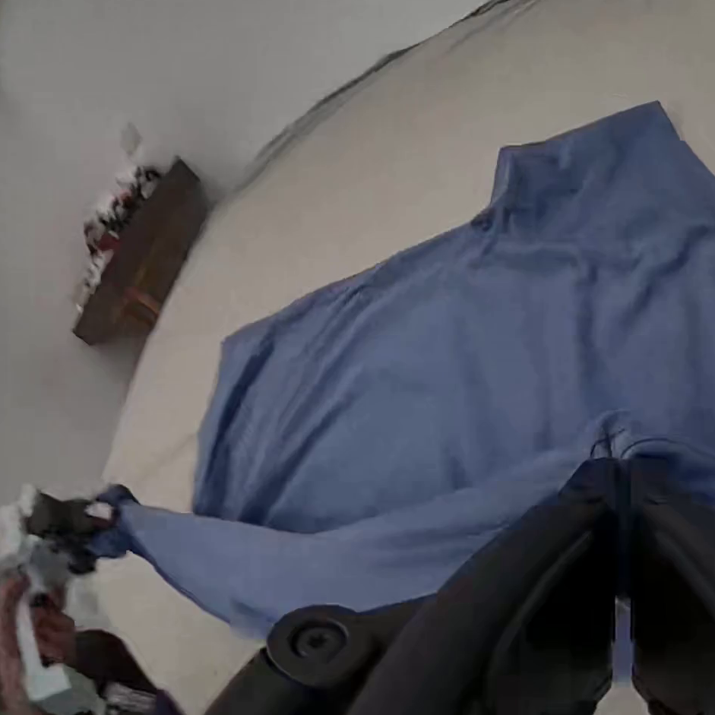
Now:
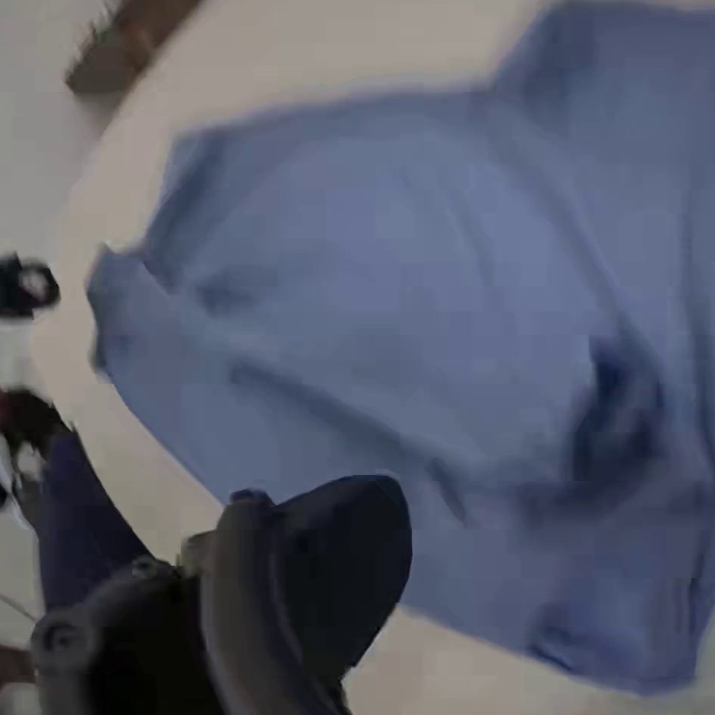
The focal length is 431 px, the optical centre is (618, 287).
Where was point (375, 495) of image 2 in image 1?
on the gripper
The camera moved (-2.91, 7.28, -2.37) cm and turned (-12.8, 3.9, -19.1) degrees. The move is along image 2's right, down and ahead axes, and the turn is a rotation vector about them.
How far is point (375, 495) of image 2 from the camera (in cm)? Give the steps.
Match in image 1: it moves with the camera, so can't triangulate
Depth by eye ≈ 7.7 cm
